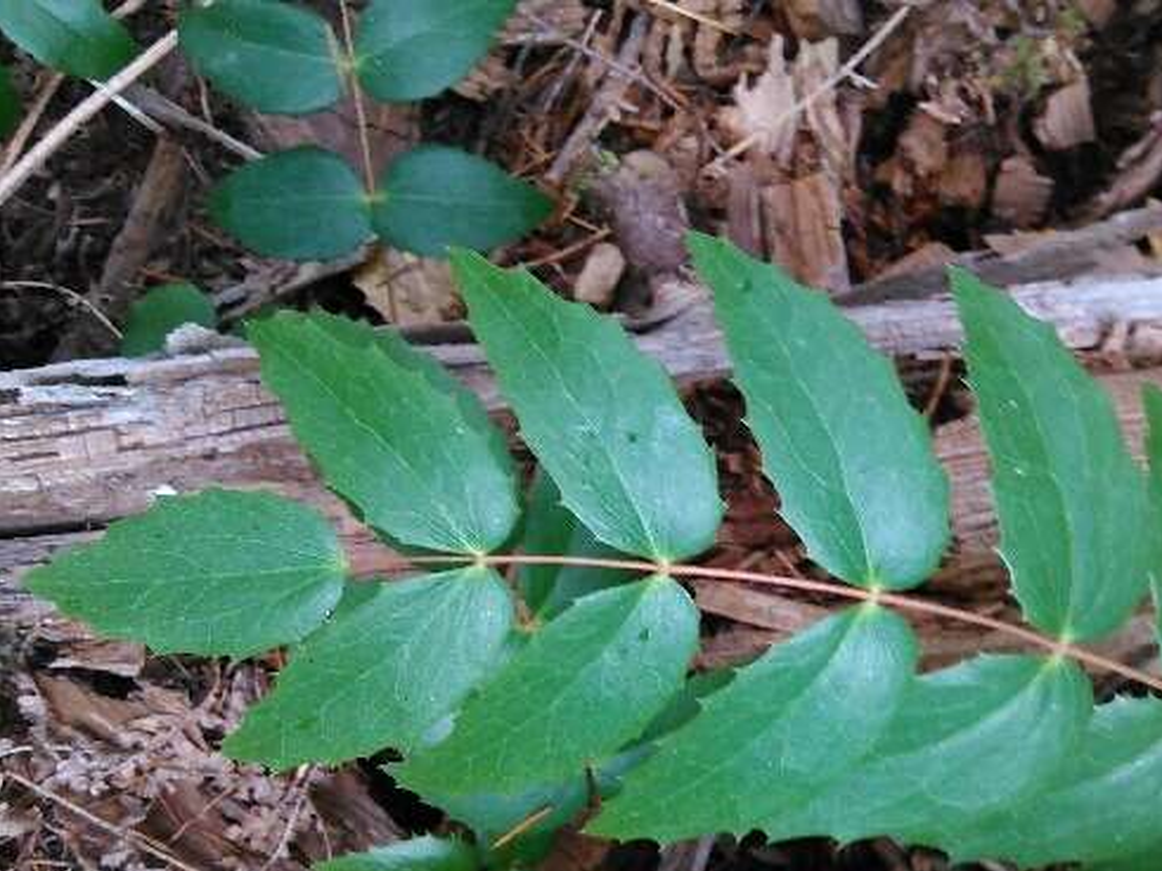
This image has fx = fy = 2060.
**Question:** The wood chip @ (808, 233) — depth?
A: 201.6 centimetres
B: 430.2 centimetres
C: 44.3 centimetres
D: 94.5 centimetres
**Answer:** C: 44.3 centimetres

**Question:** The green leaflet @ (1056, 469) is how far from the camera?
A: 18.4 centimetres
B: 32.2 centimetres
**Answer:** B: 32.2 centimetres

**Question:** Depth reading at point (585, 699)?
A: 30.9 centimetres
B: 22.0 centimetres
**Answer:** A: 30.9 centimetres

